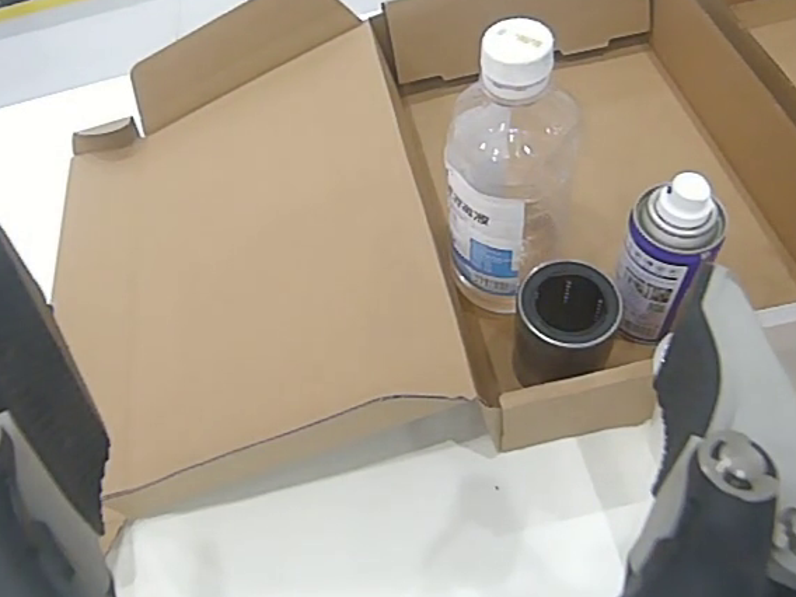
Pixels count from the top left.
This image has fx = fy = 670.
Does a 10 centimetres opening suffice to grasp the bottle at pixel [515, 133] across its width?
Yes
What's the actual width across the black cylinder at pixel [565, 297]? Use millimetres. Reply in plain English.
A grasp on the black cylinder at pixel [565, 297] requires a jaw opening of about 47 millimetres.
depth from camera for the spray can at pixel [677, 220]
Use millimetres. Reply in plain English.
From where the picture was taken, the spray can at pixel [677, 220] is about 308 millimetres away.
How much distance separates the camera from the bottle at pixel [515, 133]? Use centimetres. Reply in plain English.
Relative to the camera, the bottle at pixel [515, 133] sits at a depth of 29.8 centimetres.
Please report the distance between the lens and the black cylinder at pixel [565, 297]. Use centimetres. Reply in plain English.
The camera is separated from the black cylinder at pixel [565, 297] by 34.2 centimetres.
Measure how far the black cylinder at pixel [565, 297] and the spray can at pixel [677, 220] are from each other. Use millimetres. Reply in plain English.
The distance separating the black cylinder at pixel [565, 297] and the spray can at pixel [677, 220] is roughly 66 millimetres.
